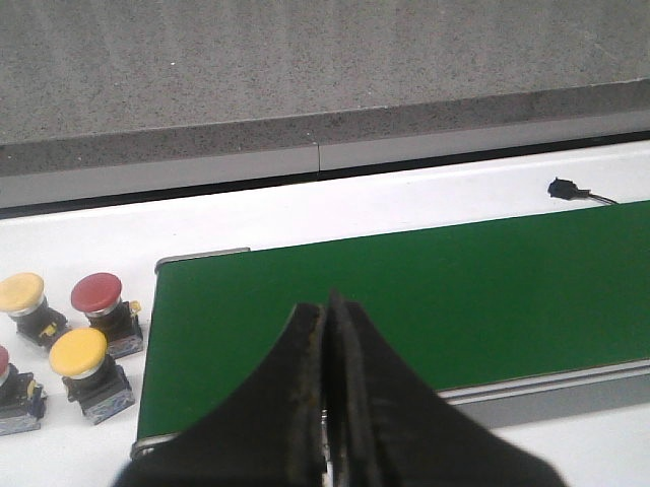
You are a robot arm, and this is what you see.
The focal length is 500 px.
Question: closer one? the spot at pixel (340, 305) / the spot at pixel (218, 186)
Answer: The spot at pixel (340, 305)

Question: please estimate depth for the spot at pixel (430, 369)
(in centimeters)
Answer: 34.1 cm

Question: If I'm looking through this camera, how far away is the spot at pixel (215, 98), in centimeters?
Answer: 56.2 cm

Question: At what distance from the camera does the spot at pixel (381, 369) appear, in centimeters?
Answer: 8.2 cm

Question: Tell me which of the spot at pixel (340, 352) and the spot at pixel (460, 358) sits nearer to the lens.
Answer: The spot at pixel (340, 352)

